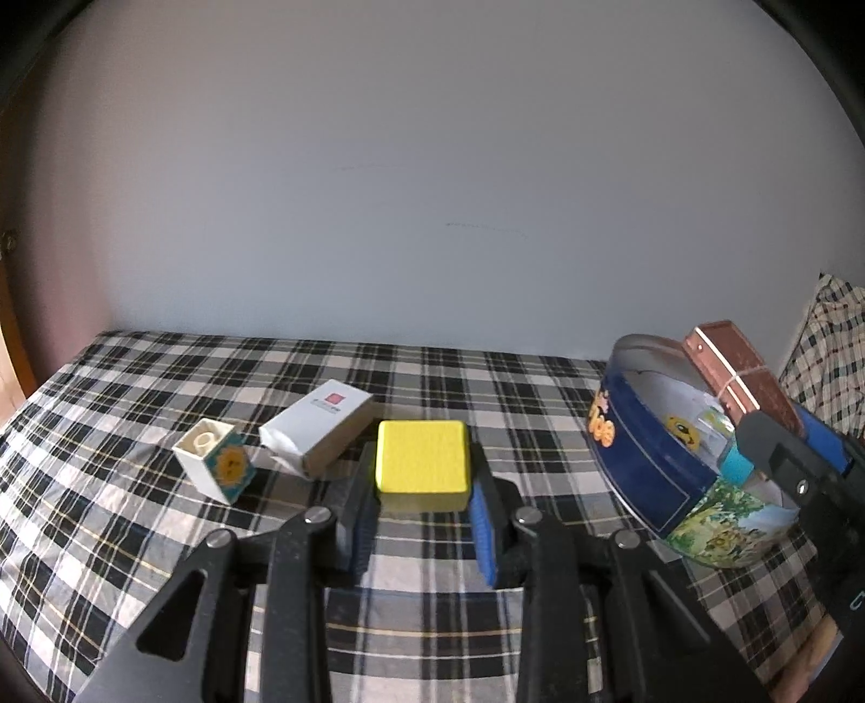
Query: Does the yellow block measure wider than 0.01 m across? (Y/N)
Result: Y
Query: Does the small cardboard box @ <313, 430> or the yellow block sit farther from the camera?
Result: The small cardboard box is more distant.
